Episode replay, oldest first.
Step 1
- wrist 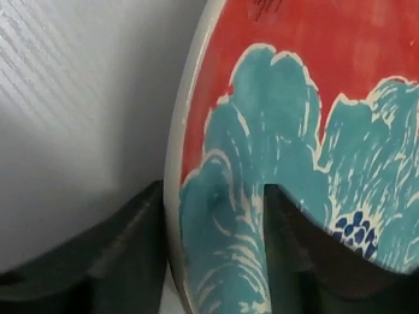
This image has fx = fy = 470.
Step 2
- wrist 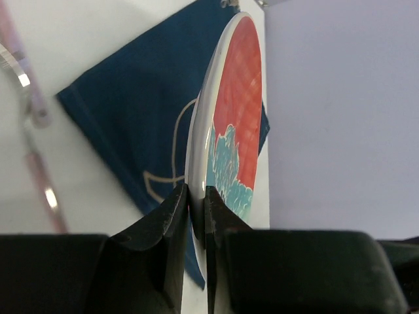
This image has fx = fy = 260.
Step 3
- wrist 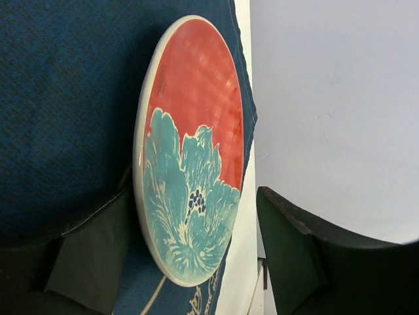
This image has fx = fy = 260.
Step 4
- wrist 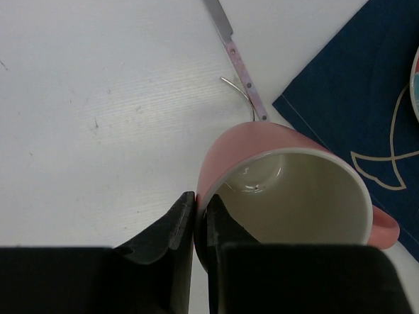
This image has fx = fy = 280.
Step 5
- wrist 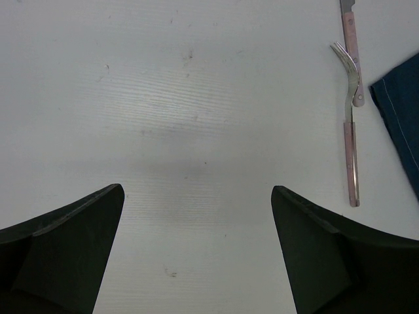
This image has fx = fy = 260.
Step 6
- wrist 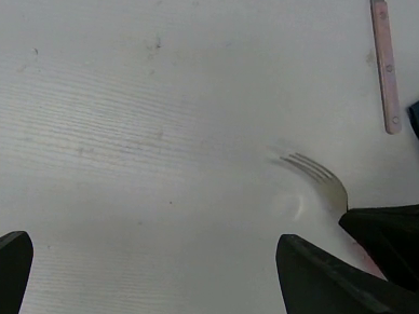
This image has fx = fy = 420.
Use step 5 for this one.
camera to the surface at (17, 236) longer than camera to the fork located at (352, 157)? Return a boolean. False
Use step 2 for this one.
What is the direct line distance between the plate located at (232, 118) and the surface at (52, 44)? 174mm.
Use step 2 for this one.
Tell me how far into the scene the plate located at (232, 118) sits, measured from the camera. 231mm.
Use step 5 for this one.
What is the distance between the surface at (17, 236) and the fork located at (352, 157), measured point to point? 363mm.
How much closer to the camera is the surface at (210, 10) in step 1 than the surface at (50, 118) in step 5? 177mm.
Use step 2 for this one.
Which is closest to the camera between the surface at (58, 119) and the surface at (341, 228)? The surface at (58, 119).
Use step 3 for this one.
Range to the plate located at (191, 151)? 220mm.
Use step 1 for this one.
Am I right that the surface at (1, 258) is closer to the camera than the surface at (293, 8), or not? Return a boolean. True
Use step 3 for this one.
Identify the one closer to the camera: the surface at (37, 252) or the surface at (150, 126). The surface at (37, 252).
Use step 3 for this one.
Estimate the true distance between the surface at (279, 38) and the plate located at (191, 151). 390mm.
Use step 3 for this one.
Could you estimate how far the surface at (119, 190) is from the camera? 132mm.
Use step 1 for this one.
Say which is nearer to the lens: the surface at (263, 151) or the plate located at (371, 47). The surface at (263, 151).
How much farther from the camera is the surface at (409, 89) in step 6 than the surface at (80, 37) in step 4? 59mm.
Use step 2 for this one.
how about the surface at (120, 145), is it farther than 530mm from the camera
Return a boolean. False
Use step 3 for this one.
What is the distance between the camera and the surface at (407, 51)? 433mm.
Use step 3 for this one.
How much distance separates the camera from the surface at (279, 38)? 494mm.
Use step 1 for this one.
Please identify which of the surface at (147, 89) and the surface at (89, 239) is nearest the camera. The surface at (89, 239).
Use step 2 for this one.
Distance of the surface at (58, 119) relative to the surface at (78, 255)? 235mm.
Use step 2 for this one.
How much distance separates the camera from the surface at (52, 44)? 225mm.
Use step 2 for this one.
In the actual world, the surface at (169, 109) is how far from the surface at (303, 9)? 559mm.
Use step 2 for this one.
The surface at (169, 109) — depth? 359mm.
